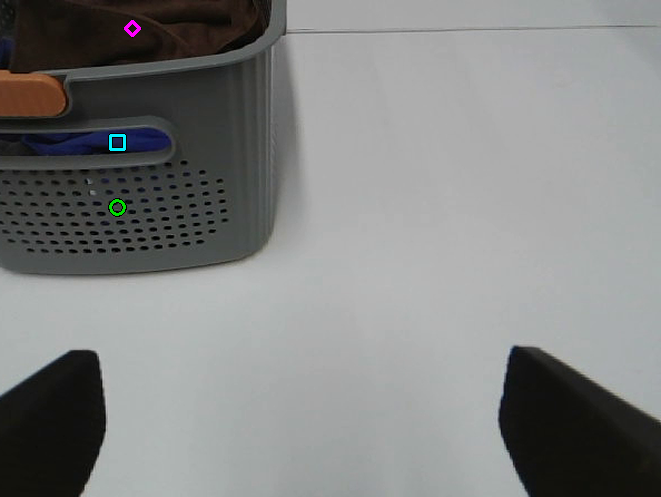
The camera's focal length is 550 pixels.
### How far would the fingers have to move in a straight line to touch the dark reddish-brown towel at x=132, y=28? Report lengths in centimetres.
40.9 centimetres

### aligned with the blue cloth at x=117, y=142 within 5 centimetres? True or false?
false

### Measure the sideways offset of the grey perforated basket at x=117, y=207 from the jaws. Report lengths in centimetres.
left: 12.3 centimetres

